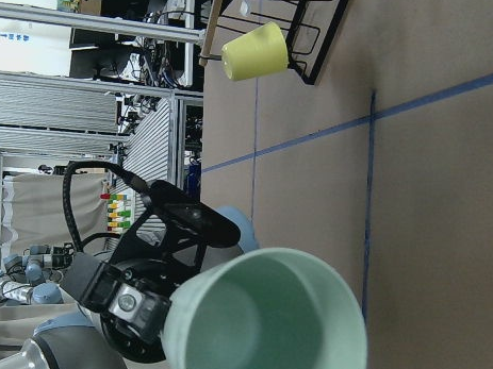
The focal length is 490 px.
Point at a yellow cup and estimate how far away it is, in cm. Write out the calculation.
Pixel: (257, 53)
Endpoints: (223, 61), (286, 43)
Size in the image = √((286 − 223)² + (61 − 43)²) = 66 px
Physical size ≈ 9.5 cm
Depth = focal length × physical size ÷ size in the image = 490 × 9.5 ÷ 66 = 70.5 cm
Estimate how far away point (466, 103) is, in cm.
50.1
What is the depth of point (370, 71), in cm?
66.1
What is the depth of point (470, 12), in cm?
50.1
